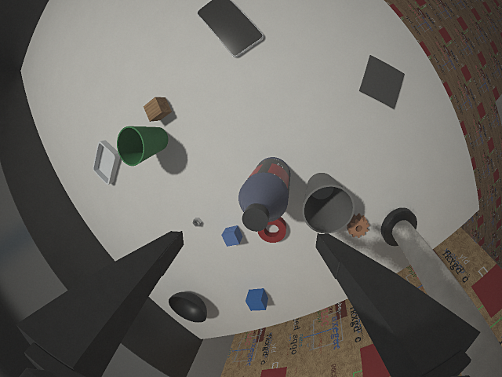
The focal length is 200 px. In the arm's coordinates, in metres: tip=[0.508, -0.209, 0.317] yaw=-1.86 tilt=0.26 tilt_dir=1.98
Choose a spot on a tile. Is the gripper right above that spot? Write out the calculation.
Tile: at (382, 82)
Spot straight below the gripper: (281, 153)
Offset right in the picture ≈ 0.185 m
Offset up in the picture ≈ 0.157 m
Picture right, in the arm's axes = (cos(yaw), sin(yaw)) = (cos(-1.86), sin(-1.86)) = (-0.285, -0.958)
Picture up, in the arm's axes = (-sin(yaw), cos(yaw)) = (0.958, -0.285)
Move = offset right · picture right + offset up · picture up = 0.185 · (-0.285, -0.958) + 0.157 · (0.958, -0.285) = (0.098, -0.222) m
Goal = tip + move = (0.508, -0.209) + (0.098, -0.222) = (0.606, -0.431) m
Length of the move = √(0.098² + (-0.222)²) = 0.243 m
Lined up (within 0.02 m)? 0.243 ≥ 0.02, so no
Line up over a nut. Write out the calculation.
Nut: at (198, 221)
Spot straight below the gripper: (281, 153)
Offset right in the picture ≈ -0.179 m
Offset up in the picture ≈ -0.167 m
Picture right, in the arm's axes = (cos(yaw), sin(yaw)) = (cos(-1.86), sin(-1.86)) = (-0.285, -0.958)
Picture up, in the arm's axes = (-sin(yaw), cos(yaw)) = (0.958, -0.285)
Move = offset right · picture right + offset up · picture up = -0.179 · (-0.285, -0.958) + (-0.167) · (0.958, -0.285) = (-0.109, 0.219) m
Goal = tip + move = (0.508, -0.209) + (-0.109, 0.219) = (0.399, 0.010) m
Length of the move = √((-0.109)² + 0.219²) = 0.245 m
Already lined up (within 0.02 m)? 0.245 ≥ 0.02, so no
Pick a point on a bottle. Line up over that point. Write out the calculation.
Bottle: at (265, 194)
Spot straight below the gripper: (281, 153)
Offset right in the picture ≈ -0.009 m
Offset up in the picture ≈ -0.025 m
Picture right, in the arm's axes = (cos(yaw), sin(yaw)) = (cos(-1.86), sin(-1.86)) = (-0.285, -0.958)
Picture up, in the arm's axes = (-sin(yaw), cos(yaw)) = (0.958, -0.285)
Move = offset right · picture right + offset up · picture up = -0.009 · (-0.285, -0.958) + (-0.025) · (0.958, -0.285) = (-0.021, 0.016) m
Goal = tip + move = (0.508, -0.209) + (-0.021, 0.016) = (0.487, -0.193) m
Length of the move = √((-0.021)² + 0.016²) = 0.026 m
Already lined up (within 0.02 m)? 0.026 ≥ 0.02, so no
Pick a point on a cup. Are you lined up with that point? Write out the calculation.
Cup: at (326, 204)
Spot straight below the gripper: (281, 153)
Offset right in the picture ≈ 0.093 m
Offset up in the picture ≈ -0.085 m
Picture right, in the arm's axes = (cos(yaw), sin(yaw)) = (cos(-1.86), sin(-1.86)) = (-0.285, -0.958)
Picture up, in the arm's axes = (-sin(yaw), cos(yaw)) = (0.958, -0.285)
Move = offset right · picture right + offset up · picture up = 0.093 · (-0.285, -0.958) + (-0.085) · (0.958, -0.285) = (-0.108, -0.065) m
Goal = tip + move = (0.508, -0.209) + (-0.108, -0.065) = (0.400, -0.274) m
Length of the move = √((-0.108)² + (-0.065)²) = 0.126 m
Lined up (within 0.02 m)? 0.126 ≥ 0.02, so no
